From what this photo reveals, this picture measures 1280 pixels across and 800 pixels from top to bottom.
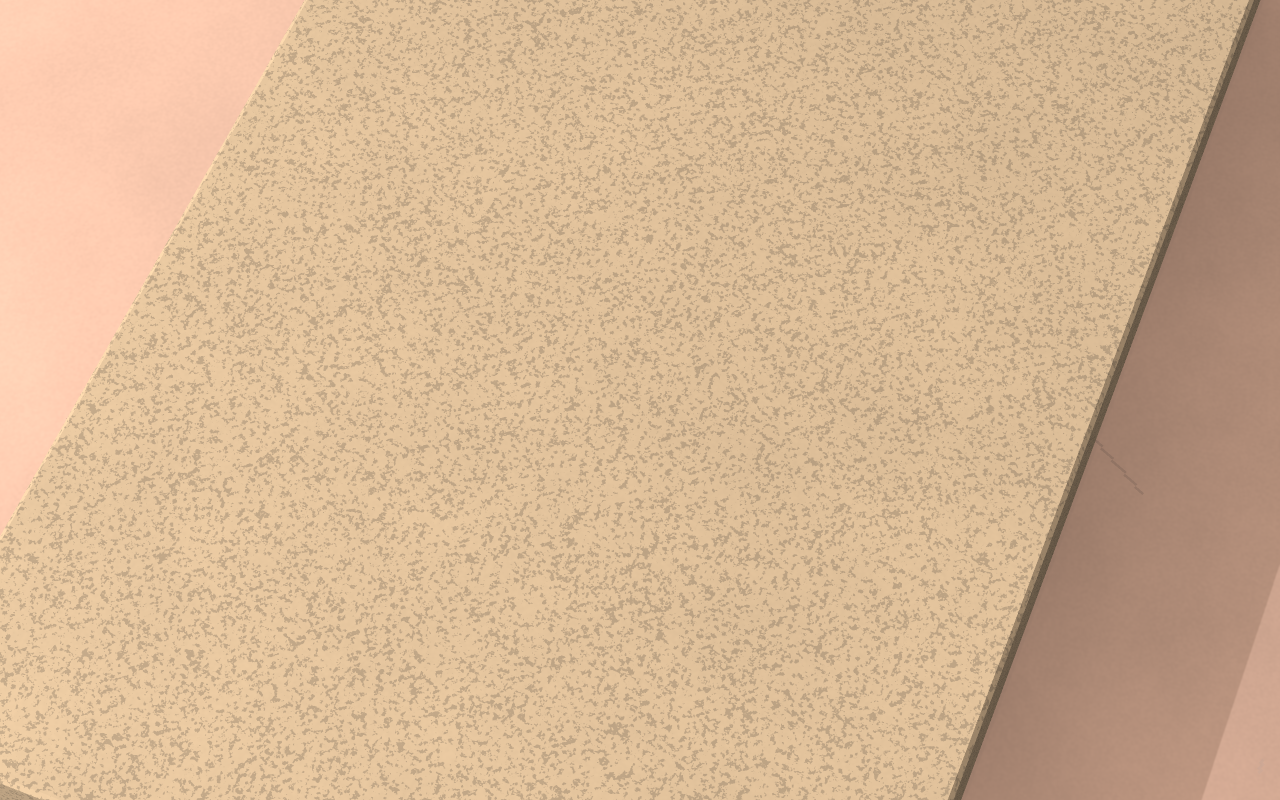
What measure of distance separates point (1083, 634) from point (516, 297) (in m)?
0.11

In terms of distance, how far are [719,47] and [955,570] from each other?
10.7 cm

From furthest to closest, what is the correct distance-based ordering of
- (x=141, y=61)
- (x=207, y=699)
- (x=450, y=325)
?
(x=141, y=61) → (x=450, y=325) → (x=207, y=699)

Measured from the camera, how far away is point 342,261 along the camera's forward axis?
1.606ft

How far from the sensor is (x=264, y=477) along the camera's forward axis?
1.542ft

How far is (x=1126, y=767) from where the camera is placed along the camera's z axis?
18.85 inches

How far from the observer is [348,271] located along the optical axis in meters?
0.49

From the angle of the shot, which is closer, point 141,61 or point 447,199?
point 447,199

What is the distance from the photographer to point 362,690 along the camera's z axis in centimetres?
45.2

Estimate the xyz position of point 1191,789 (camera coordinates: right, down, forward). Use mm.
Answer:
(90, 63, 477)

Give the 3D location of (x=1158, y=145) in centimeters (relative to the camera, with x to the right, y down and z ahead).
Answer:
(8.9, -4.4, 50.1)

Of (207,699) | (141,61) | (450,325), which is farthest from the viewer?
(141,61)

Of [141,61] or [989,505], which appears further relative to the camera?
[141,61]

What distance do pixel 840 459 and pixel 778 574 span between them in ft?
0.07

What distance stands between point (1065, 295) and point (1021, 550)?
0.158ft

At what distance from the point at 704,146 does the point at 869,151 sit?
28 millimetres

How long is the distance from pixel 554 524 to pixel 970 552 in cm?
6.6

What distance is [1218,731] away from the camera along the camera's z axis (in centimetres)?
48.2

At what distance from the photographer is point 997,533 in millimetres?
465

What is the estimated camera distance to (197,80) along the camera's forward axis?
0.55 meters

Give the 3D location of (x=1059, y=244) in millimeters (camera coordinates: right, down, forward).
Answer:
(70, -26, 491)

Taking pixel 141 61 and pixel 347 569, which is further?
pixel 141 61

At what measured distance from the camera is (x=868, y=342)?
0.48 meters
